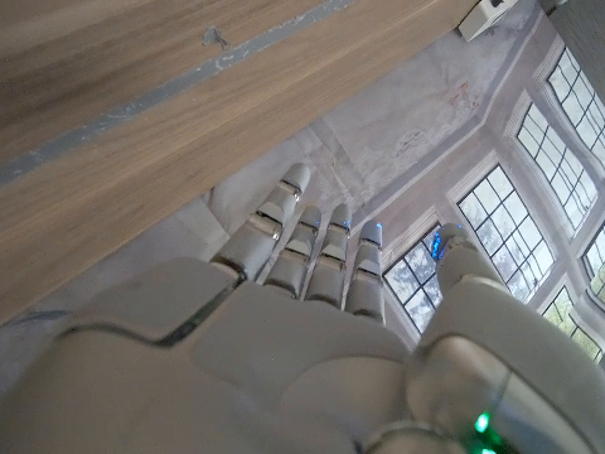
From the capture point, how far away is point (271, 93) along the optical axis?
14.17 inches

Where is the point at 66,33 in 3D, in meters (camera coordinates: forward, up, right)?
(0.167, 0.092, -0.120)

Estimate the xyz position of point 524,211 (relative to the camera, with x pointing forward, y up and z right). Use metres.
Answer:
(0.606, 0.035, 0.533)

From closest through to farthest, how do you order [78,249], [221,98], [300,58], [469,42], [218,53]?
1. [218,53]
2. [221,98]
3. [300,58]
4. [78,249]
5. [469,42]

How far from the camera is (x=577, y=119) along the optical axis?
709 millimetres

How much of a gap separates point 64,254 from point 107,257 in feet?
0.283

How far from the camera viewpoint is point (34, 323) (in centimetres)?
42.4

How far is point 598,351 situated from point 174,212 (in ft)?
3.352

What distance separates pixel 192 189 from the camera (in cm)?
44.7

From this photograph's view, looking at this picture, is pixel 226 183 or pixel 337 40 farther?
pixel 226 183

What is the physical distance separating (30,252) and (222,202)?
237 millimetres

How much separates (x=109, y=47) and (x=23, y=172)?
0.356ft

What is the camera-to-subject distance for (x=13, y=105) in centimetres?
18.2

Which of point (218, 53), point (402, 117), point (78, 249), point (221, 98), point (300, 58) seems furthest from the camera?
point (402, 117)

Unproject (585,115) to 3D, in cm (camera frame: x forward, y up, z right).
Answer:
(71.8, 30.0, 82.0)

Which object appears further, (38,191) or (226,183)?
(226,183)

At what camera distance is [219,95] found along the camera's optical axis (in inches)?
11.63

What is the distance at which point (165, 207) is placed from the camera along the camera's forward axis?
441 mm

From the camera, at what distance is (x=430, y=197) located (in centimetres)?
55.9

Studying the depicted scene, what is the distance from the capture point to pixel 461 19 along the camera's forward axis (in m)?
0.643

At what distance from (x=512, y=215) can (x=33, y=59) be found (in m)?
0.762

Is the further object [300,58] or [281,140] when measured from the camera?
[281,140]

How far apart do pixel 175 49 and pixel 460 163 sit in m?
0.577
